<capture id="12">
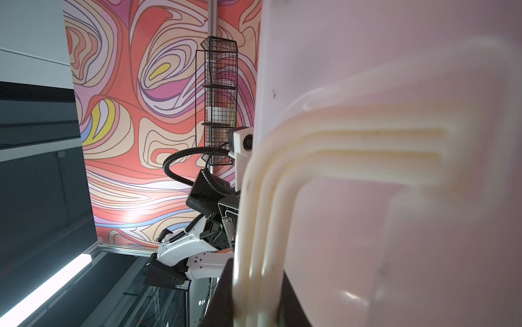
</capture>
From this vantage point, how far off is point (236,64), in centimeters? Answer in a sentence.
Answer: It's roughly 65.4 cm from the lens.
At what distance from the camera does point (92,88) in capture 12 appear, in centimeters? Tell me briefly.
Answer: 74.3 cm.
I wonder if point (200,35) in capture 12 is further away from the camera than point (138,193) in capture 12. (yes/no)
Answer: no
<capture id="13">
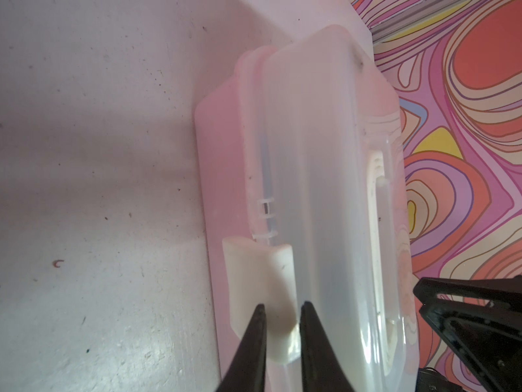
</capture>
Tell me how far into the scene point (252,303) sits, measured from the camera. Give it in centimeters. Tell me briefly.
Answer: Close to 10.6 cm.
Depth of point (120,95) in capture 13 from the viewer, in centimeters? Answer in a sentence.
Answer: The camera is 15.3 cm from point (120,95) in capture 13.
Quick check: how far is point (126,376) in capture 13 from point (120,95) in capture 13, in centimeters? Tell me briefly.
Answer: Roughly 16.8 cm in a straight line.
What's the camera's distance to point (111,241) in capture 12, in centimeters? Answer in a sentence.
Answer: I'd say 89.7 cm.
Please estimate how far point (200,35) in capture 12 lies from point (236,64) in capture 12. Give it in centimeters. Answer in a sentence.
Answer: It comes to 17.4 cm.
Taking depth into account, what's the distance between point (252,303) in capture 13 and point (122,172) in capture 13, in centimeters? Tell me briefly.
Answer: Roughly 11.5 cm.
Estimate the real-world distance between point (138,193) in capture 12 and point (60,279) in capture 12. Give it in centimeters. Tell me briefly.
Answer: Roughly 39.7 cm.
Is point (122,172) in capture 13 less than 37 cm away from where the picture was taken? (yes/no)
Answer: yes
